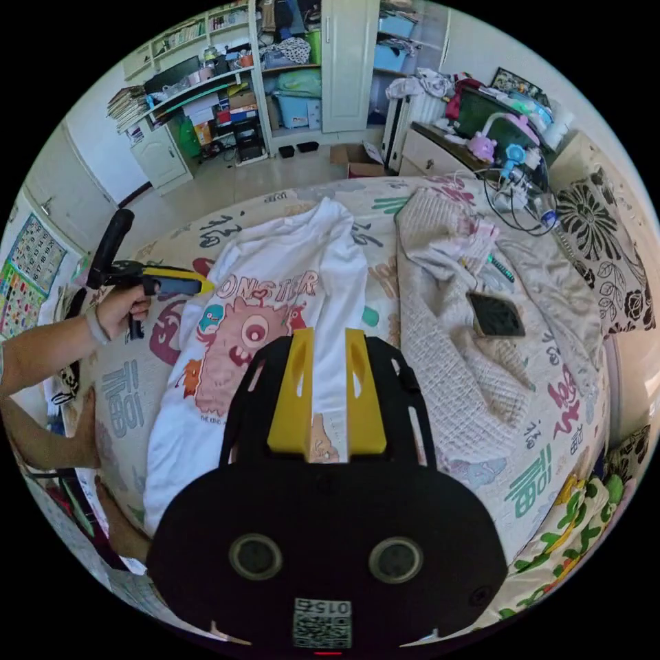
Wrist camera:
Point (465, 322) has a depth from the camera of 25.5 cm.
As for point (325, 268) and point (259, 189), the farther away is point (259, 189).
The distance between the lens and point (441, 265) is 25.7 cm.
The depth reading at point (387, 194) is 37.8 cm.
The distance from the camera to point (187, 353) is 24.3 cm.
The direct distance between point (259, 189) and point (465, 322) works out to 139.8 cm.
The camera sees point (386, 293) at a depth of 28.8 cm.
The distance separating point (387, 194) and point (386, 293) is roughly 28.6 cm.
